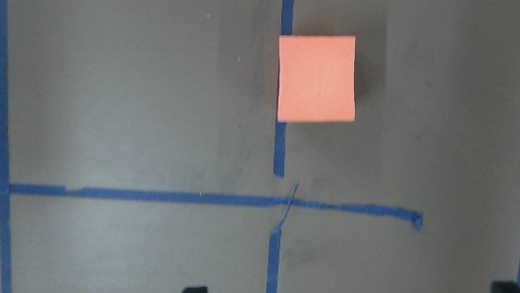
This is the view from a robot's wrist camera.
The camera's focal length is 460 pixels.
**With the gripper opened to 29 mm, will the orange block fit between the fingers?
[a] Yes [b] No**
b

